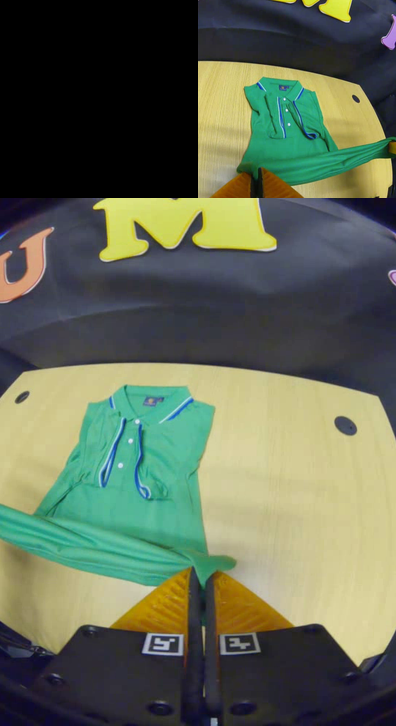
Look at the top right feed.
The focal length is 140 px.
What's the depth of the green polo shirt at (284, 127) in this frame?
359mm

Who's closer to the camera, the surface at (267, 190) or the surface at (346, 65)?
the surface at (267, 190)

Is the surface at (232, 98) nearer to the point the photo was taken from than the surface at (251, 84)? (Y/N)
Y

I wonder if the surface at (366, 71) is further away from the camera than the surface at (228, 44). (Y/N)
Y

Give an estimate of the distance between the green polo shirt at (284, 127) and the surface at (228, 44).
416mm

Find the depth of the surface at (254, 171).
119mm

